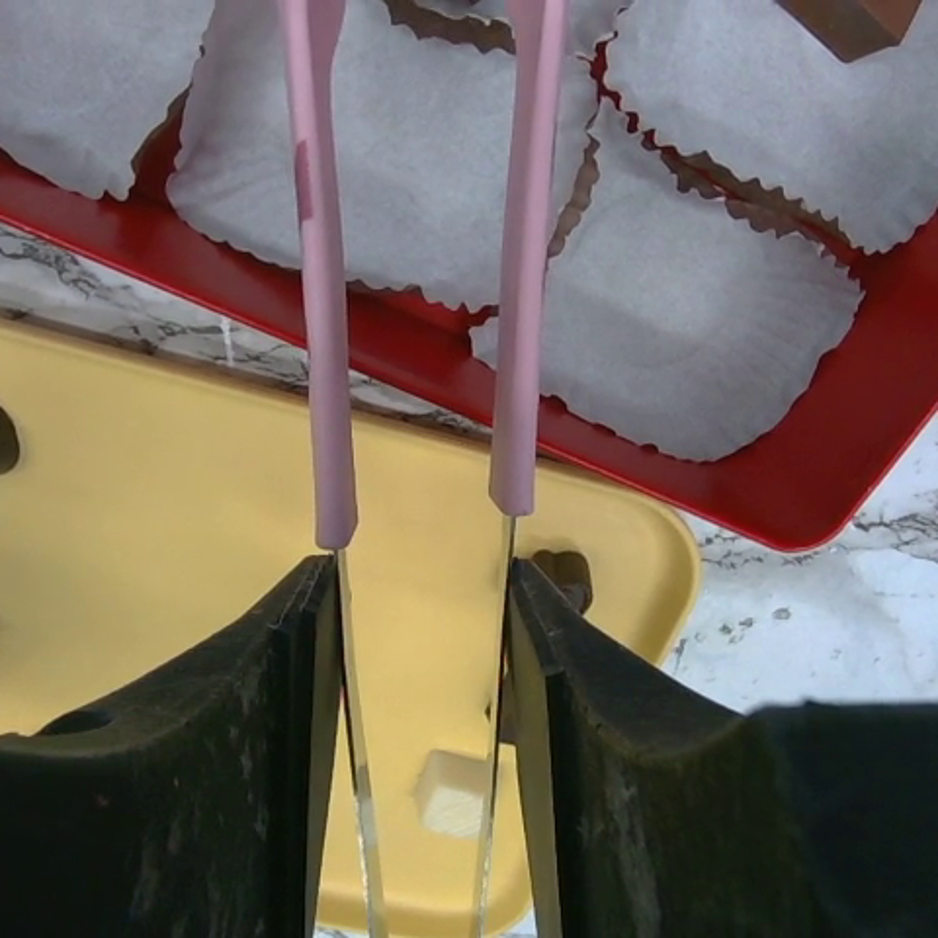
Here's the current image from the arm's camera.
Question: As the wrist camera sees it, which direction, left or right, brings the gripper toward contact with the block at [851, 30]?
Answer: right

Question: Between saying the block at [851, 30] is on the photo's right and saying it is on the photo's left, which is the mistake, the second or the first?
Answer: the second

Question: Suppose you stand behind the camera facing the same way. Which shoulder, left or right, is the yellow tray at [153, 509] closer to?
Answer: left

